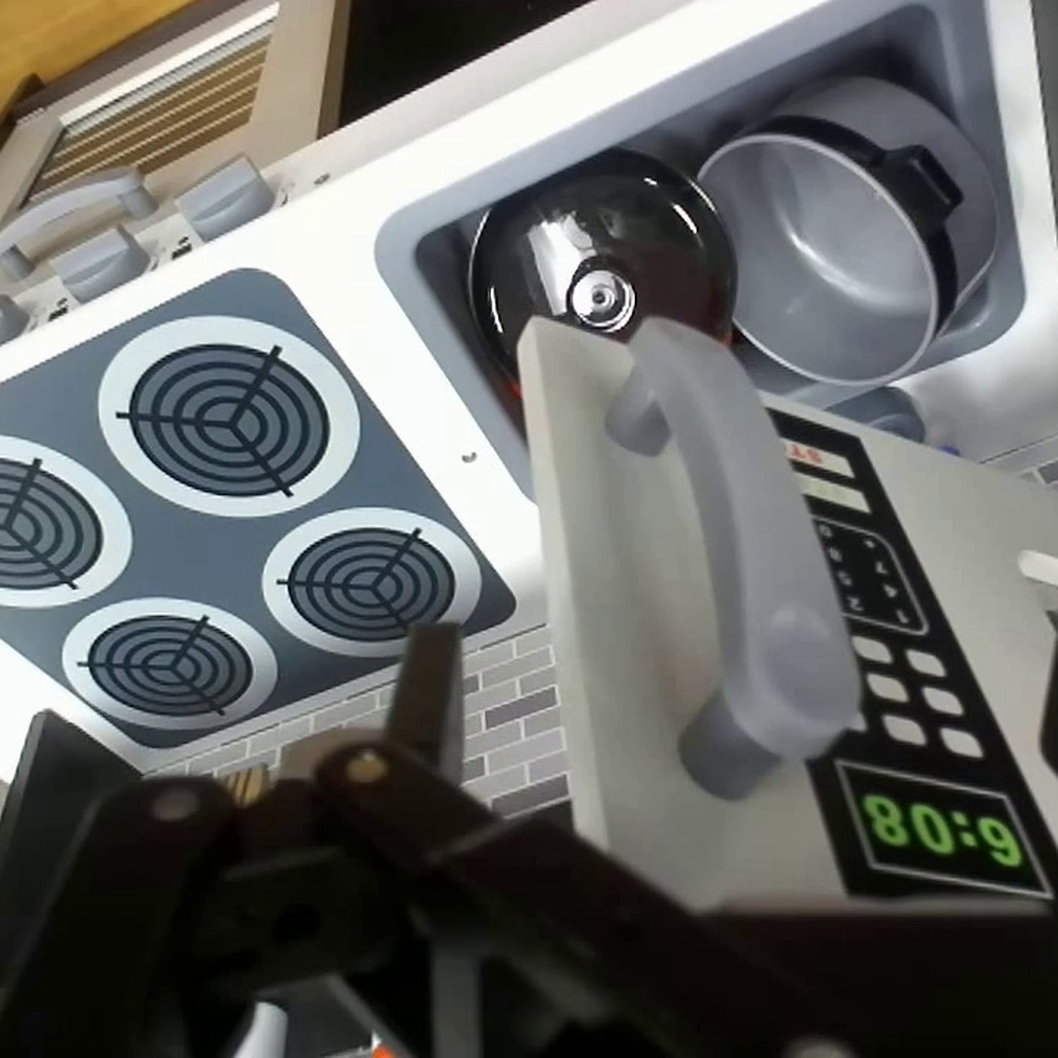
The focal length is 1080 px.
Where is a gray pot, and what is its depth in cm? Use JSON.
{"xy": [836, 259], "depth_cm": 55.1}
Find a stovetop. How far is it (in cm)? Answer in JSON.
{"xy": [171, 512], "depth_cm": 54.1}
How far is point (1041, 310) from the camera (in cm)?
53.0
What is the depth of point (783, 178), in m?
0.530
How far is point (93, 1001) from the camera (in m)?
0.083
